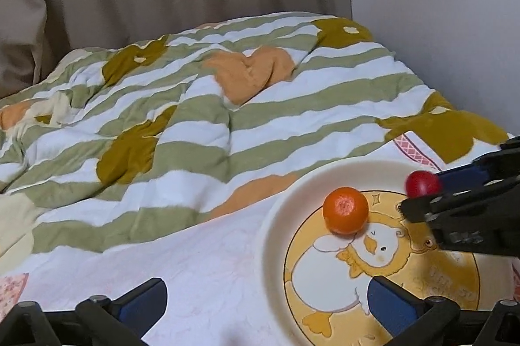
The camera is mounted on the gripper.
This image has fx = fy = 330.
Which direction on screen, down or up, brings the cream plate seen at 314,276 to the red fruit seen at 420,182?
[A] down
[B] up
[B] up
Using the wrist camera's axes, express the position of the red fruit seen at 420,182 relative to the small orange seen at 346,208 as left/right, up/down and forward/back distances.
[A] right by 5.2 cm, then up by 1.9 cm, then back by 2.4 cm
[B] left by 5.2 cm, then up by 1.9 cm, then back by 2.4 cm
[A] right by 5.2 cm, then up by 1.9 cm, then back by 2.4 cm
I'm curious, is the small orange seen at 346,208 narrower than 6.7 cm?
[A] No
[B] Yes
[B] Yes
right or left: where does the cream plate seen at 314,276 have to go to get to the red fruit seen at 420,182?
[A] right
[B] left
[A] right
